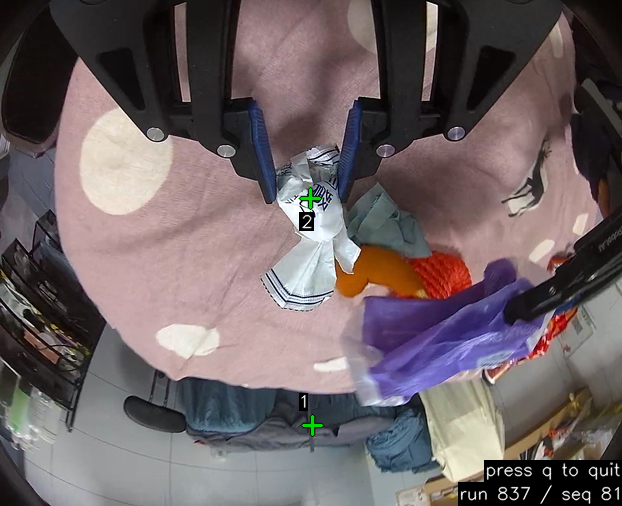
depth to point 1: 70.1 centimetres
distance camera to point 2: 10.5 centimetres
